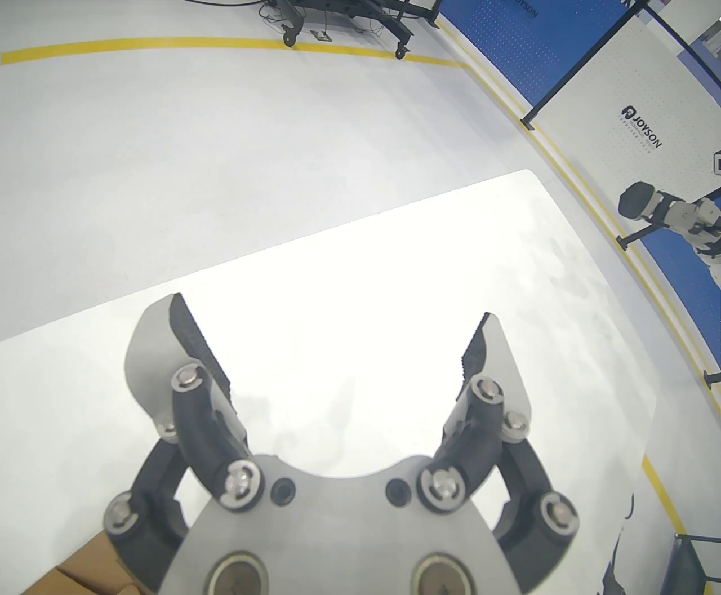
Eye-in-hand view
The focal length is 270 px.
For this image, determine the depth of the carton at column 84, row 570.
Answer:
Approximately 14.2 centimetres.
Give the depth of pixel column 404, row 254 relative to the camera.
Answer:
Approximately 36.4 centimetres.
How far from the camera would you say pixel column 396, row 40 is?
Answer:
Approximately 209.4 centimetres.
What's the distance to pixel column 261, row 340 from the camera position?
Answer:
Approximately 24.7 centimetres.
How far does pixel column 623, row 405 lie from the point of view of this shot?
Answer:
Approximately 45.9 centimetres.
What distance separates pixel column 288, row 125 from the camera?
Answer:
Approximately 125.5 centimetres.
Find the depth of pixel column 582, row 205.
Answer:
Approximately 233.5 centimetres.
